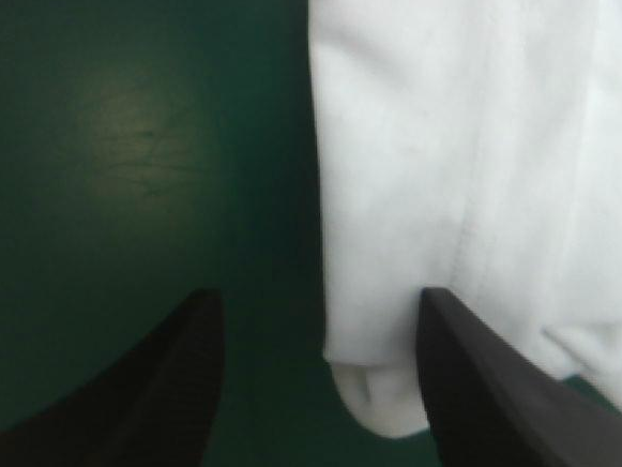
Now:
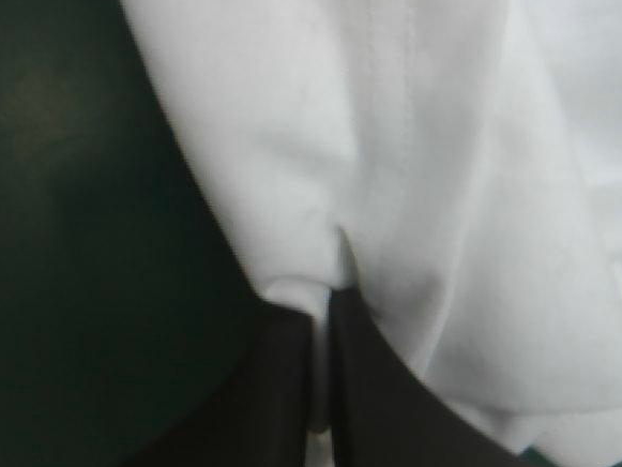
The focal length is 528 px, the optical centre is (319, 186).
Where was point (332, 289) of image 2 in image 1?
moved
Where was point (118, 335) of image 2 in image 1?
[267, 227]
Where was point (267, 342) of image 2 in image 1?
on the gripper
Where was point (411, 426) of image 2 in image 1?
on the gripper
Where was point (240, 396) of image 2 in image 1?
on the gripper
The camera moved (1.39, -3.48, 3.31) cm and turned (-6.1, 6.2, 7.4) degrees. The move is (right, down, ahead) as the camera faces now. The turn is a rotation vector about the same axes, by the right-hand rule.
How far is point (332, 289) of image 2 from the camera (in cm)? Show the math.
Match in image 1: it moved, so can't triangulate
Estimated depth ≈ 11.4 cm
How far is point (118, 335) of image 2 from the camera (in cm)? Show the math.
Match in image 1: (267, 227)
Lens distortion: small
With the camera's turn undone = (267, 227) rotated by (6.1, -6.2, -7.4) degrees = (211, 181)
Parallax in y = 181 − 335 = -154 px
Pixels from centre = 181 − 186 = -5 px
Depth = (focal length × move down − pixels from centre × move ahead) ÷ parallax = (528 × (-3.48) − (-5) × 3.31) ÷ (-154) = (-1837.44 − (-16.55)) ÷ (-154) = -1820.89 ÷ (-154) = 11.8 cm
